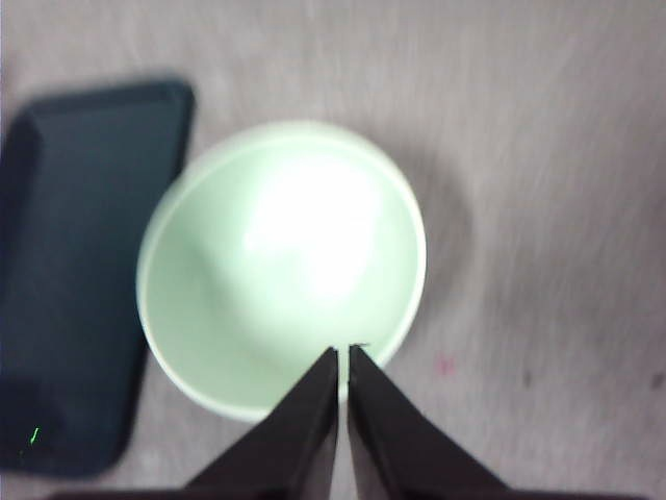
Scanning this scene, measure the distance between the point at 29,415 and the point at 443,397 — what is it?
241 mm

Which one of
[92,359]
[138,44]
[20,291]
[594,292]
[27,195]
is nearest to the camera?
[594,292]

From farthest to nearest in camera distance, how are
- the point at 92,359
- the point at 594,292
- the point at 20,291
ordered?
1. the point at 20,291
2. the point at 92,359
3. the point at 594,292

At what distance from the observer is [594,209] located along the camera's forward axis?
0.782 feet

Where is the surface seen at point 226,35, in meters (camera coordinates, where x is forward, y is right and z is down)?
(0.350, -0.085, -0.157)

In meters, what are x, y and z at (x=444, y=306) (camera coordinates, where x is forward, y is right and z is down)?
(0.242, 0.053, 0.030)

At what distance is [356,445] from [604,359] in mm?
162

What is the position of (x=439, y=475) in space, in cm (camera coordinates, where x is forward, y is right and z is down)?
(6.9, 1.4, 3.3)

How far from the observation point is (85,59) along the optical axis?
381 millimetres

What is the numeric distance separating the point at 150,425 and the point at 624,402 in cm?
23.8

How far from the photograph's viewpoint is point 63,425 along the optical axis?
0.271 metres

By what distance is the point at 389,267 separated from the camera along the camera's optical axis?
0.815 ft

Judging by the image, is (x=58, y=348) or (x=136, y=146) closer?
(x=58, y=348)

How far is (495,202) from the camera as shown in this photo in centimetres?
25.3

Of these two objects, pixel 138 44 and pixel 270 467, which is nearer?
pixel 270 467

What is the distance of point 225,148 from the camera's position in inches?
12.31

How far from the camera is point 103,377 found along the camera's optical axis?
27.4 cm

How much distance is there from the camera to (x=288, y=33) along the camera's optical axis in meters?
0.334

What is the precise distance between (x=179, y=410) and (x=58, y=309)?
0.109 m

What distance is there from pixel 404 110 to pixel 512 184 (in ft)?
0.264

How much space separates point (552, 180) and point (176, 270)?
20.5 cm

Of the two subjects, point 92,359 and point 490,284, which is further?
point 92,359

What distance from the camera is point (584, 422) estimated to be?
8.23 inches
